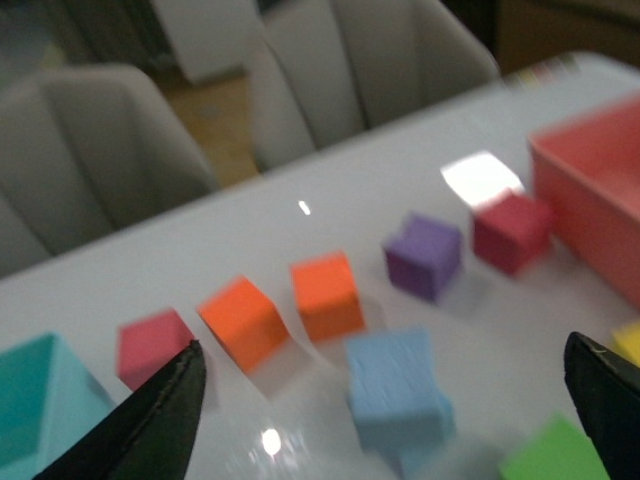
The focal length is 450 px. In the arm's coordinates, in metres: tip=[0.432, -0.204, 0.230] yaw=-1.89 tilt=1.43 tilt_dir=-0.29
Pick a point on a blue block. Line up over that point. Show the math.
Blue block: at (394, 399)
Going straight down, the gripper lands: below the picture
Error right in the picture ~ 0.005 m
Error up in the picture ~ 0.095 m
Picture right, in the arm's axes = (cos(yaw), sin(yaw)) = (cos(-1.89), sin(-1.89)) = (-0.314, -0.949)
Picture up, in the arm's axes = (-sin(yaw), cos(yaw)) = (0.949, -0.314)
Move = error right * picture right + error up * picture up = 0.005 * (-0.314, -0.949) + 0.095 * (0.949, -0.314) = (0.089, -0.035) m
New position = tip + move = (0.432, -0.204) + (0.089, -0.035) = (0.521, -0.239) m
Distance to move = sqrt(0.089**2 + (-0.035)**2) = 0.096 m
Lined up before moving (within 0.02 m)? 0.096 >= 0.02, so no
